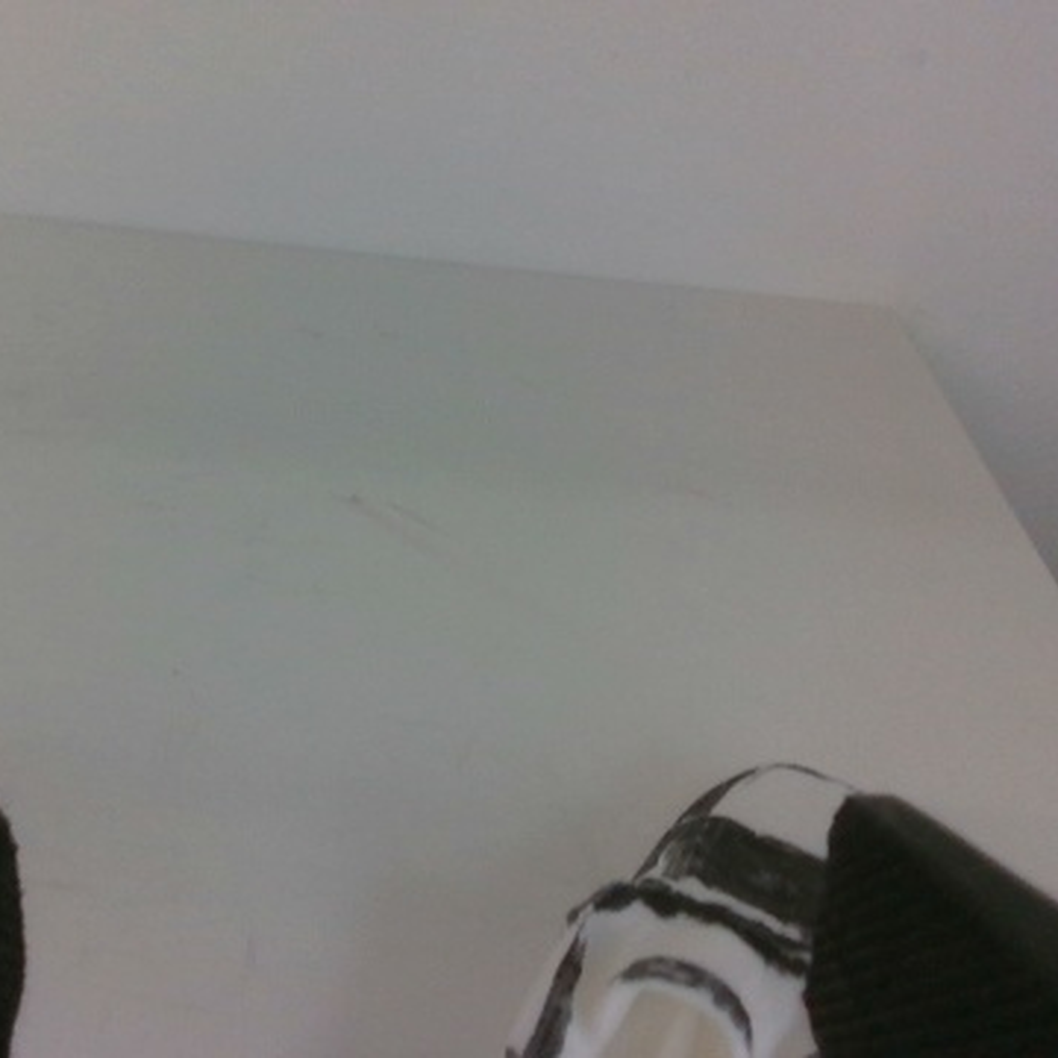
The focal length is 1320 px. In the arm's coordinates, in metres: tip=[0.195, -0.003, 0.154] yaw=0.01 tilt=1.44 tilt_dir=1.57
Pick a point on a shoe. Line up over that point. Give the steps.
Shoe: at (683, 938)
Spot straight below the gripper: below the picture
Error right in the picture: about 0.047 m
Error up in the picture: about 0.064 m
Picture right, in the arm's axes = (cos(yaw), sin(yaw)) = (cos(0.01), sin(0.01)) = (1.000, 0.010)
Picture up, in the arm's axes = (-sin(yaw), cos(yaw)) = (-0.010, 1.000)
Move = error right * picture right + error up * picture up = 0.047 * (1.000, 0.010) + 0.064 * (-0.010, 1.000) = (0.046, 0.064) m
Target = tip + move = (0.195, -0.003) + (0.046, 0.064) = (0.241, 0.061) m
Length of the move = sqrt(0.046^2 + 0.064^2) = 0.079 m
Lined up before moving (within 0.02 m)? 0.079 >= 0.02, so no
